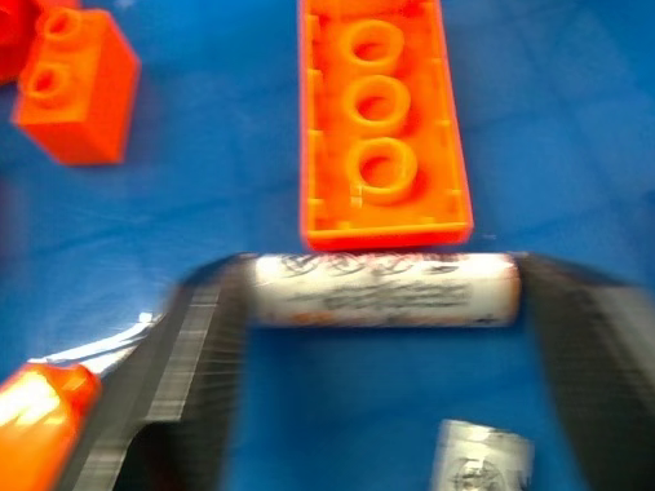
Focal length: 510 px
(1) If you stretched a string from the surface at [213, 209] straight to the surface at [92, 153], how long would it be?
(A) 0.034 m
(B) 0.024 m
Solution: A
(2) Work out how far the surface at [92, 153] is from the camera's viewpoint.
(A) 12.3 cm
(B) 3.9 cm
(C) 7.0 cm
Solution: A
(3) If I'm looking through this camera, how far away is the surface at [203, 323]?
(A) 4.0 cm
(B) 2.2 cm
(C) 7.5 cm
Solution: C
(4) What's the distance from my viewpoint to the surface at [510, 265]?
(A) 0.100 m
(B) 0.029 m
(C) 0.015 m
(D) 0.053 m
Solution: A
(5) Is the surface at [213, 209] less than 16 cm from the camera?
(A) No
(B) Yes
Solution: B
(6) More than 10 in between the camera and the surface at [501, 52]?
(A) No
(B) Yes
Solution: A
